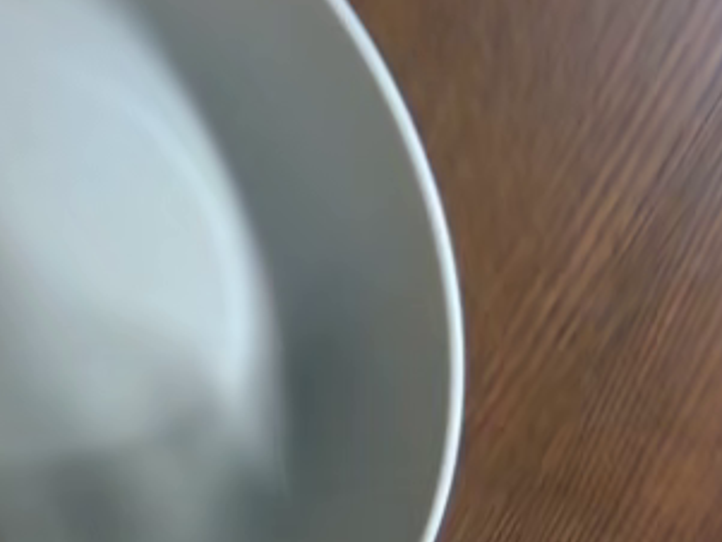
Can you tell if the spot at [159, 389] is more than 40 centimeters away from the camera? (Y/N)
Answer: N
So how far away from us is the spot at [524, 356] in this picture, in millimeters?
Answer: Estimated at 170 millimeters.
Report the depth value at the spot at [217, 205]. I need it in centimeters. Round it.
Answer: Depth: 16 centimeters.
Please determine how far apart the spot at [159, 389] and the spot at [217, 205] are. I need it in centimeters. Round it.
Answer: I get 4 centimeters.
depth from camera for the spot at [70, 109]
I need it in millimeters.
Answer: I'd estimate 155 millimeters.
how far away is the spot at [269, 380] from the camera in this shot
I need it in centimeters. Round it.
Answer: It's 17 centimeters away.
